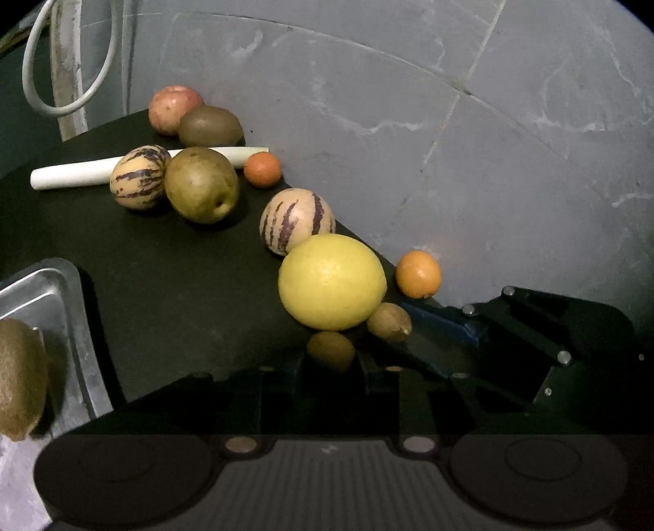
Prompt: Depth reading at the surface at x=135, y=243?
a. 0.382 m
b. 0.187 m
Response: b

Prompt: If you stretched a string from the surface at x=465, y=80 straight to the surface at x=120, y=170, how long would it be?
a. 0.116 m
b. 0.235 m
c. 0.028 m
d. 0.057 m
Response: b

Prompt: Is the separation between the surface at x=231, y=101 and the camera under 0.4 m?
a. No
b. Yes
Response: b

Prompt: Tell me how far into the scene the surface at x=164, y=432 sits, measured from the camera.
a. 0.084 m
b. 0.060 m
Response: b

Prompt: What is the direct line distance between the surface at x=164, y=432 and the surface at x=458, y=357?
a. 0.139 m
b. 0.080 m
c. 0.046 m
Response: a

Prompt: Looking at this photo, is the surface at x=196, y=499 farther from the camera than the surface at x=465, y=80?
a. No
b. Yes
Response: a

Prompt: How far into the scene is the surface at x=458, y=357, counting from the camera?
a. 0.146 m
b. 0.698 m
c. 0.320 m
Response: a

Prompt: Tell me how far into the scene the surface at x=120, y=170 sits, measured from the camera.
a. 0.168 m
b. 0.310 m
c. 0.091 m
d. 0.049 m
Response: a

